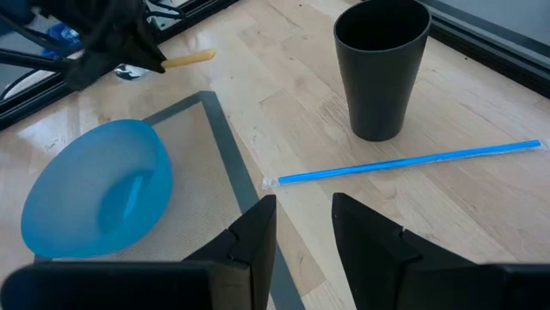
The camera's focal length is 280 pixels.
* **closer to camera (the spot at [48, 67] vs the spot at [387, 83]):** the spot at [387, 83]
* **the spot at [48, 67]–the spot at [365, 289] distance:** 0.67 metres
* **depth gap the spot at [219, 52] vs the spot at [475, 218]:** 0.26 metres
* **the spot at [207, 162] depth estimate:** 0.37 metres
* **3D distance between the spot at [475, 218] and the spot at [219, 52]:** 0.45 metres
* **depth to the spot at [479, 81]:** 0.32 metres
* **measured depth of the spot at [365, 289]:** 0.08 metres
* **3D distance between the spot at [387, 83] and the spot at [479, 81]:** 0.17 metres
